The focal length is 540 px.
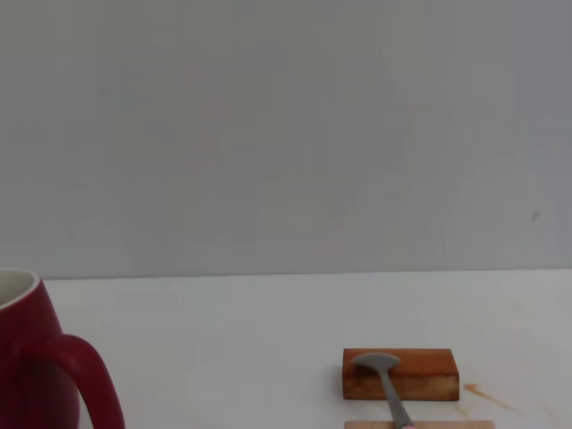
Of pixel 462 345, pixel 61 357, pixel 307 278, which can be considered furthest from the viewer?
pixel 307 278

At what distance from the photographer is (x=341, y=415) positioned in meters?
0.282

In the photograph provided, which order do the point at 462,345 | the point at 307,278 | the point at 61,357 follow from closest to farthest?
the point at 61,357
the point at 462,345
the point at 307,278

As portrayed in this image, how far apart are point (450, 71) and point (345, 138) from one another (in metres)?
0.096

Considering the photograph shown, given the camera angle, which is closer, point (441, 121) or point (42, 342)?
point (42, 342)

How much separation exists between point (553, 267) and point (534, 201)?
0.204 ft

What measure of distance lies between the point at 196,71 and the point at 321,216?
0.159m

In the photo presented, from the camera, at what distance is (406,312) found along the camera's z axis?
15.66 inches

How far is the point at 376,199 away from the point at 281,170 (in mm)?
85

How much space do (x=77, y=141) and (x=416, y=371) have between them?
0.342 m

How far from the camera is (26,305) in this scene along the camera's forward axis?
0.762 ft

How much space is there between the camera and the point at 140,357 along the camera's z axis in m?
0.357

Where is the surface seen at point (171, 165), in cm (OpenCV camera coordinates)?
(-10.4, -4.3, 46.8)

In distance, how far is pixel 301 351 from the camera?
1.148 feet

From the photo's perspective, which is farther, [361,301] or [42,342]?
[361,301]

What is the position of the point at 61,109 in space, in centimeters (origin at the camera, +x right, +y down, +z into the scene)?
(-19.5, -9.0, 46.2)

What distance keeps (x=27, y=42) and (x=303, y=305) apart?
311 mm

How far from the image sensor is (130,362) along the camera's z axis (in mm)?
351

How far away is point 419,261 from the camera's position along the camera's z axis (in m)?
0.474

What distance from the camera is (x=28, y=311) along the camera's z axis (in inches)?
9.14

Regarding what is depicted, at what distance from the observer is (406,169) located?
0.450 m

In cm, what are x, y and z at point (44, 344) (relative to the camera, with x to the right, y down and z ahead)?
(-10.1, 5.2, 22.2)

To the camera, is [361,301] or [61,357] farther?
[361,301]
